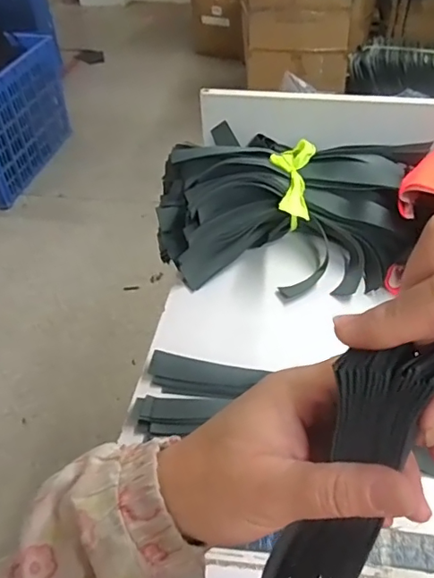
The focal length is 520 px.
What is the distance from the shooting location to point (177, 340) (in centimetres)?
76.1

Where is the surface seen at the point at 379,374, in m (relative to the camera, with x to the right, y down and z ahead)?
(0.055, 0.029, 0.171)

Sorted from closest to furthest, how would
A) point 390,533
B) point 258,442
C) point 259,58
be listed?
point 258,442
point 390,533
point 259,58

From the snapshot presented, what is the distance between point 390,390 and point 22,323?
1831mm

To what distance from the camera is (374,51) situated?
2.62 metres

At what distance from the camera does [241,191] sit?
0.86 metres

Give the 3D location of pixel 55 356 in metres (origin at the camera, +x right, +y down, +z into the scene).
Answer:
(-0.514, 0.220, 1.739)

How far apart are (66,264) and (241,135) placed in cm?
123.8

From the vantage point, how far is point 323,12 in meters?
2.21

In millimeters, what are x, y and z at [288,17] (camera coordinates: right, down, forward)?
(308, -1135, 2249)

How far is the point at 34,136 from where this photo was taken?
8.264 feet

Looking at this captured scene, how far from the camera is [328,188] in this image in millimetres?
904

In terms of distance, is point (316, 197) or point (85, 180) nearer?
point (316, 197)

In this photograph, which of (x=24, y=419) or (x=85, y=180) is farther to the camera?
(x=85, y=180)

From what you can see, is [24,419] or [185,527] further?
[24,419]

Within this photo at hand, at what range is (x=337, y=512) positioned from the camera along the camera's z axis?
188mm

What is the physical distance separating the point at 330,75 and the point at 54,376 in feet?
5.85

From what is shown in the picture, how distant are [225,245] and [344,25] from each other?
5.886 feet

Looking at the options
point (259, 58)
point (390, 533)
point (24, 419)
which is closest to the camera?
point (390, 533)

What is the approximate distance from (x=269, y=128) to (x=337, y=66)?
1620mm

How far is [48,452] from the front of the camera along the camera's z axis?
4.800 feet

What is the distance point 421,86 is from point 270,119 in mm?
1990

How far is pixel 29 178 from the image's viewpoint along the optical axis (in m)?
2.49
